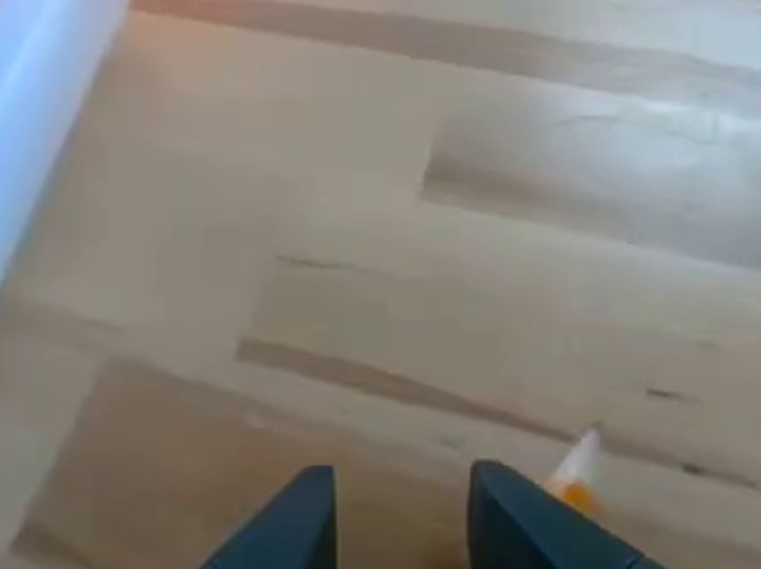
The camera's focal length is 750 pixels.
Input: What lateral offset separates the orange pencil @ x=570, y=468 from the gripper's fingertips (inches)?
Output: Something like 1.1 inches to the right.
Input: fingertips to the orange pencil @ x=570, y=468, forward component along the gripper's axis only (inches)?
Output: That'd be 0.4 inches.
